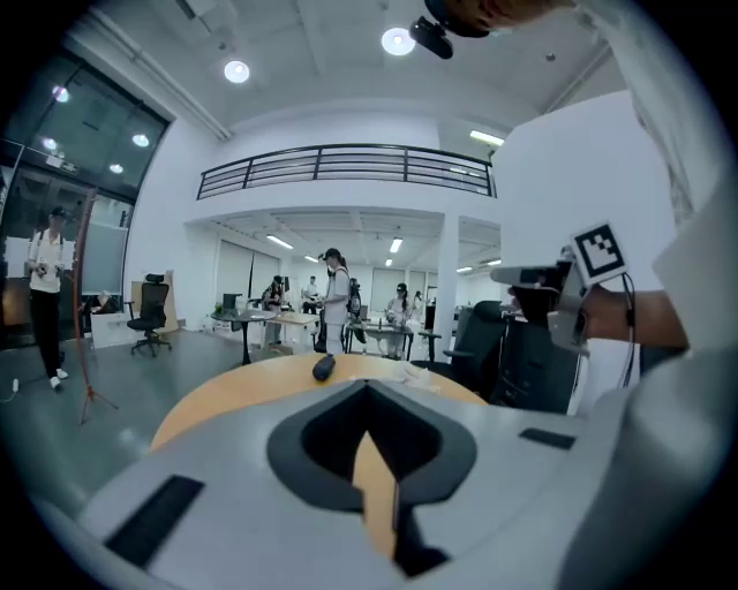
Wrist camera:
A string stretched from point [341, 361] to point [385, 367] would measure 22 centimetres.
From where the picture was taken, point [341, 361] is about 83 centimetres away.
Of point [255, 294] and point [385, 367], the one farther from the camera is point [255, 294].
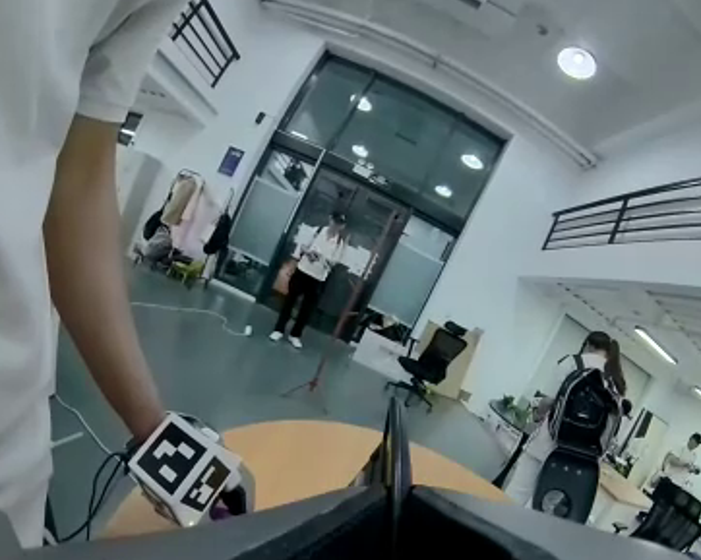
A string stretched from point [188, 363] to point [481, 278] would measure 388 centimetres.
From where the picture was taken, point [616, 487] is about 160 centimetres away.
Of point [481, 278] and point [188, 363], the one farther from the camera is point [481, 278].
